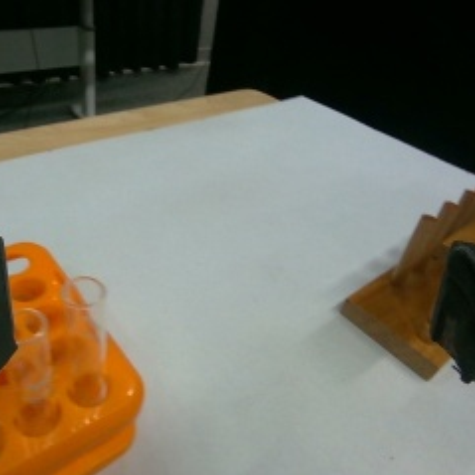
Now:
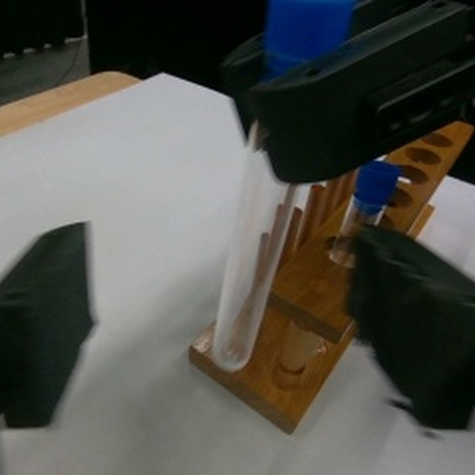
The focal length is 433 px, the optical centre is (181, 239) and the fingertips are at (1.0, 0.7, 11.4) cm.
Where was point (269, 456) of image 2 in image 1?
[405, 396]
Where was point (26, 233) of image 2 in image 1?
[205, 198]
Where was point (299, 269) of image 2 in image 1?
[467, 237]
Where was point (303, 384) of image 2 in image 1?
[443, 342]
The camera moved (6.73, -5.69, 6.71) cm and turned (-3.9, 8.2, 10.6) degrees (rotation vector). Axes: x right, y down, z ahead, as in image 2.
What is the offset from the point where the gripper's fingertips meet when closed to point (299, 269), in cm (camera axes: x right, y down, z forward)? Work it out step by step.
Same point in image 1: (467, 237)
Lens distortion: small
With the camera's turn undone = (467, 237) rotated by (3.9, -8.2, -10.6) degrees = (380, 165)
Shift in y = 165 - 269 = -104 px
Pixels from centre = 165 - 239 = -74 px
Depth = (focal length * move down - pixels from centre * move ahead) / shift = (433 * (-5.69) - (-74) * 6.71) / (-104) = (-2463.77 - (-496.54)) / (-104) = -1967.23 / (-104) = 18.9 cm
Right of the camera = (x - centre x) * depth / focal length = (299 - 181) * 18.9 / 433 = 5.2 cm
Down from the camera = (y - centre y) * depth / focal length = (269 - 239) * 18.9 / 433 = 1.3 cm
From the fingertips = (right, down, depth) - fingertips = (5.2, 1.3, 18.9) - (1.0, 0.7, 11.4) = (4.2, 0.6, 7.5) cm
Between the fingers? no
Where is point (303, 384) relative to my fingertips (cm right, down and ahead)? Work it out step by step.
Same point in image 1: (443, 342)
Lens distortion: small
With the camera's turn undone = (443, 342) rotated by (3.9, -8.2, -10.6) degrees = (373, 265)
Shift in y = 265 - 384 = -119 px
Pixels from centre = 265 - 239 = 26 px
Depth = (focal length * move down - pixels from centre * move ahead) / shift = (433 * (-5.69) - 26 * 6.71) / (-119) = (-2463.77 - 174.46) / (-119) = -2638.23 / (-119) = 22.2 cm
Right of the camera = (x - centre x) * depth / focal length = (303 - 181) * 22.2 / 433 = 6.3 cm
Down from the camera = (y - centre y) * depth / focal length = (384 - 239) * 22.2 / 433 = 7.4 cm
From the fingertips = (right, down, depth) - fingertips = (6.3, 7.4, 22.2) - (1.0, 0.7, 11.4) = (5.3, 6.7, 10.8) cm
Between the fingers? no
